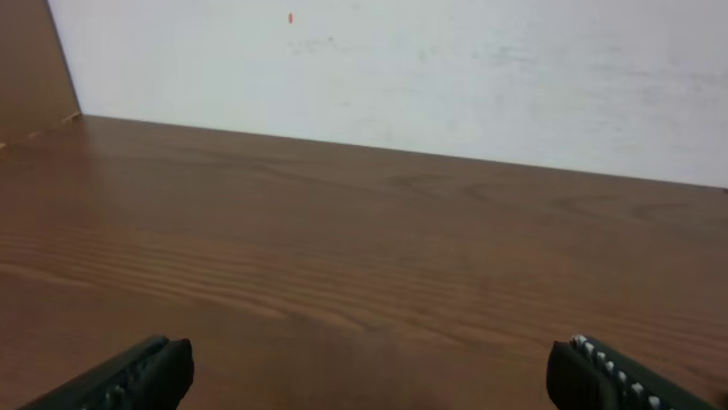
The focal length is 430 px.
the white wall near [476, 54] camera depth: 540 mm.
more distant: the wooden side panel near [0, 54] or the surface at [677, 393]: The wooden side panel near [0, 54].
the surface at [643, 132] observed depth: 554 mm.
